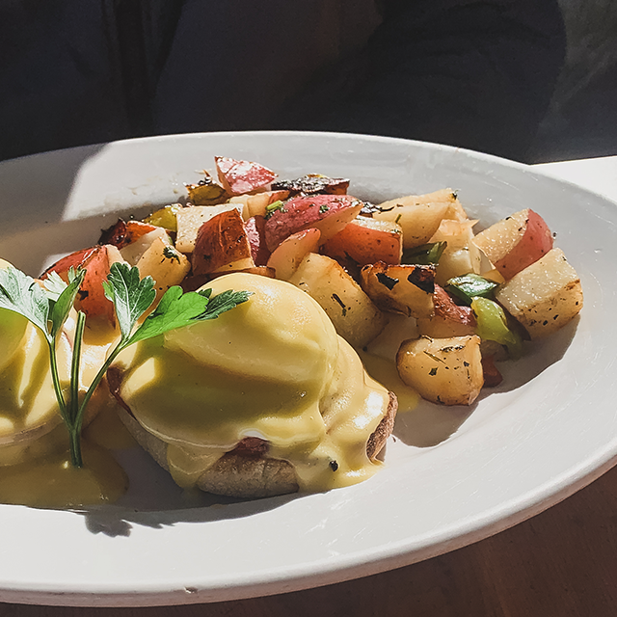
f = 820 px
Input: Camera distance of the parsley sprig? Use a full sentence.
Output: The camera sees the parsley sprig at a depth of 24.6 centimeters.
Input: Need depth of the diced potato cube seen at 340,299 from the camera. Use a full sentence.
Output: The distance from the camera to the diced potato cube seen at 340,299 is 28.4 centimeters.
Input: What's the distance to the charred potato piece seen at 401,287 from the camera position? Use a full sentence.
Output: From the lens, the charred potato piece seen at 401,287 is about 28.1 centimeters away.
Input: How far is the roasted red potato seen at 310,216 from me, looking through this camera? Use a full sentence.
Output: The roasted red potato seen at 310,216 lies at roughly 29.4 centimeters from the camera.
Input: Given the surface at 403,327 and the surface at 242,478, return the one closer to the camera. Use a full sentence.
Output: Out of the surface at 403,327 and the surface at 242,478, closest to the camera is the surface at 242,478.
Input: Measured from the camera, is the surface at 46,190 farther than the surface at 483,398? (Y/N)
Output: Y
